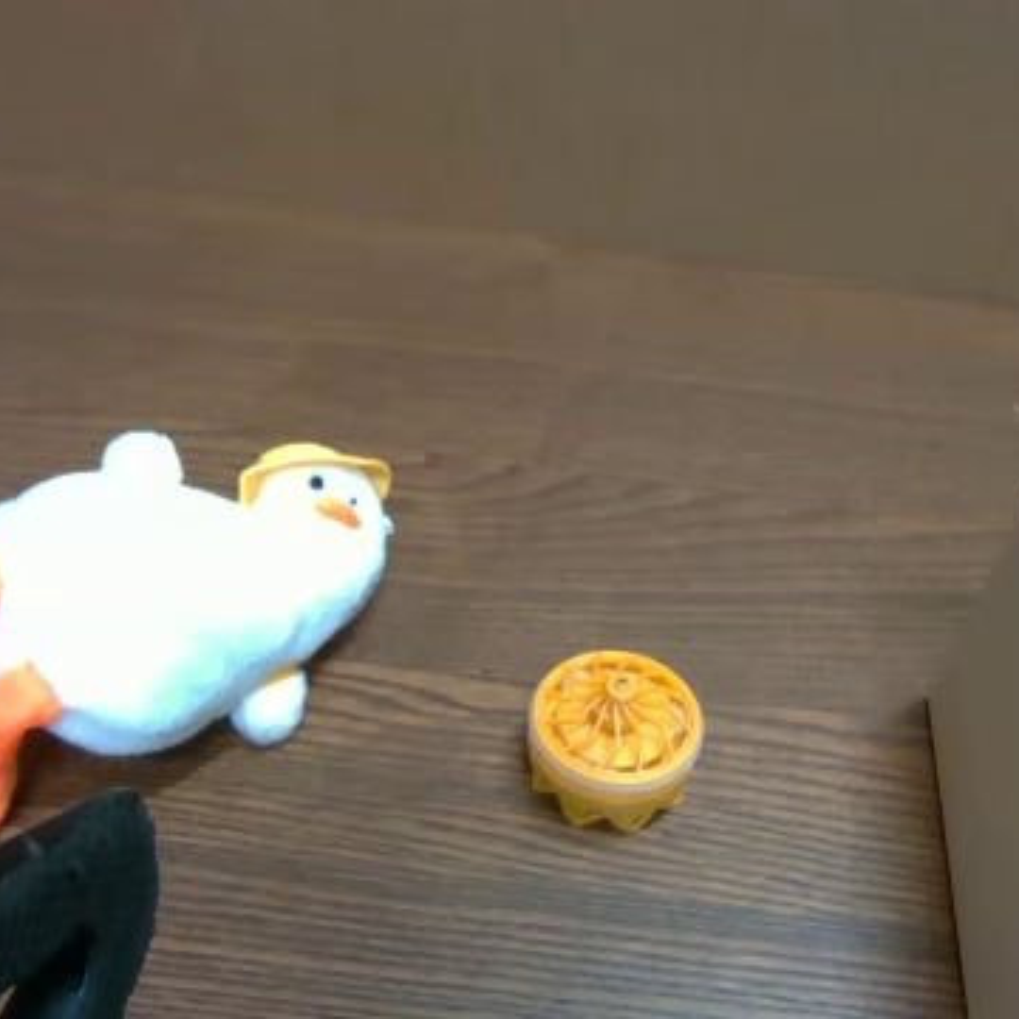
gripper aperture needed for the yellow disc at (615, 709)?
The yellow disc at (615, 709) has a width of 0.050m.

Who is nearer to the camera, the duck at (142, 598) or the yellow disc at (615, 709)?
Between the duck at (142, 598) and the yellow disc at (615, 709), the one closer to the camera is the duck.

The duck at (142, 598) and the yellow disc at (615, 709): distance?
The estimated distance from the yellow disc at (615, 709) to the duck at (142, 598) is 0.133m.

